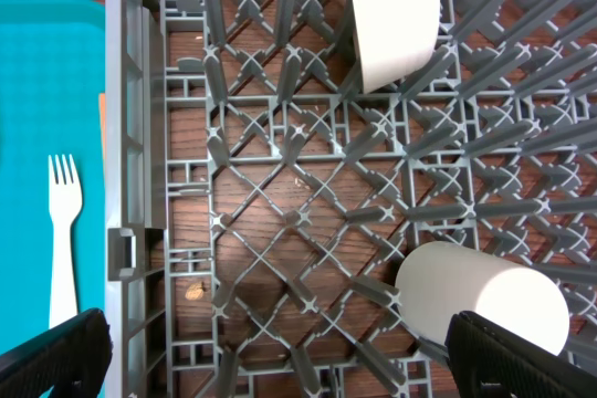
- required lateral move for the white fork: left
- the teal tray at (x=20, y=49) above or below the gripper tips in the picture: above
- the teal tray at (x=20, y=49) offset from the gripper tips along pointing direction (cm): 25
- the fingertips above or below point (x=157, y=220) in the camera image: below
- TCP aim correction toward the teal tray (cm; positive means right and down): -22, -6
